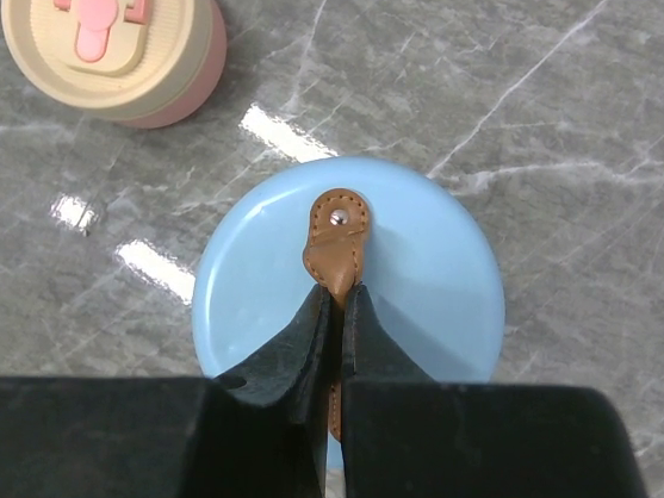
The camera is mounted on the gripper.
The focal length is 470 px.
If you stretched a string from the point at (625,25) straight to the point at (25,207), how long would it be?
44.2 cm.
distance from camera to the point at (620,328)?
30.9 cm.
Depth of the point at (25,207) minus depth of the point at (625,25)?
5.1 cm.
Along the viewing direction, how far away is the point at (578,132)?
30.7 cm.
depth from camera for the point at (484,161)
31.4 cm.
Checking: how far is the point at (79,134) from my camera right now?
34.4 cm.
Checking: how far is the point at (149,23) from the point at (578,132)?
28.1 cm.
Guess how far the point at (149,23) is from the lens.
27.3 cm.
